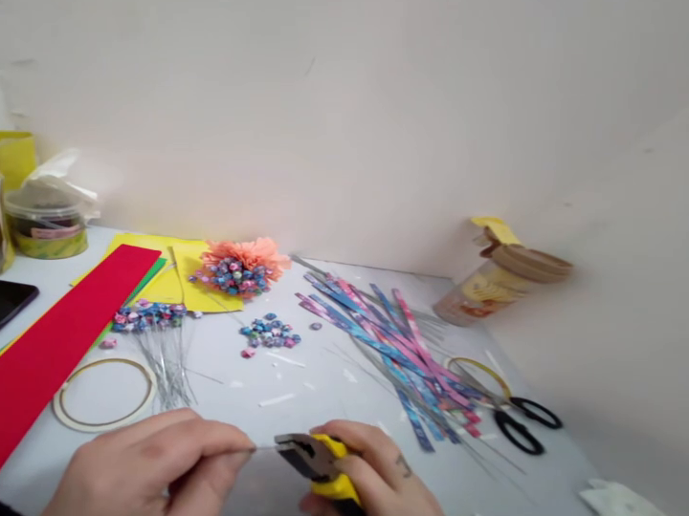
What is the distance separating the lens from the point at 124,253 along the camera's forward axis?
0.378m

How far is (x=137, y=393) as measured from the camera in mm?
236

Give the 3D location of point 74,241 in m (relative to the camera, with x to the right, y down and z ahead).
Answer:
(-0.378, -0.036, 0.340)

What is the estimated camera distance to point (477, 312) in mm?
561

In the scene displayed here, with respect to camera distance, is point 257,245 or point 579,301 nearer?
point 257,245

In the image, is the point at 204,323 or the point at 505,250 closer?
the point at 204,323

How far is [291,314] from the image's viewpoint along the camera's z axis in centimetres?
43.1

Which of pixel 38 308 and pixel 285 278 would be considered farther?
pixel 285 278

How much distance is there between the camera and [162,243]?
44.5 centimetres

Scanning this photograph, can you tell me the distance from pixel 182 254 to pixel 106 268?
12.3 centimetres

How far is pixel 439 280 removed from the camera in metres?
0.737

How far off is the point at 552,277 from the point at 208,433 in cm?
50.3

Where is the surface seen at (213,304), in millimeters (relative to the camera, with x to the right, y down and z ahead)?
(-173, 85, 378)

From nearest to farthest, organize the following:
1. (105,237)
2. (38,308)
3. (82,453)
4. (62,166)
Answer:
(82,453) → (38,308) → (62,166) → (105,237)

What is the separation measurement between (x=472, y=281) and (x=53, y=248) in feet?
2.067

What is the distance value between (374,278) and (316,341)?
0.827 feet

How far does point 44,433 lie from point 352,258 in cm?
56.6

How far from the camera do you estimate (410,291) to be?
2.061 ft

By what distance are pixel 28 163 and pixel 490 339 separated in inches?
30.24

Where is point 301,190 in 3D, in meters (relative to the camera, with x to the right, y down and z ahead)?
(-0.084, -0.176, 0.607)

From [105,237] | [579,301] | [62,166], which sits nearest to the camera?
[62,166]

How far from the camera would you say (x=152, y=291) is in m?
0.346

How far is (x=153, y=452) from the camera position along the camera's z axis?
0.103m
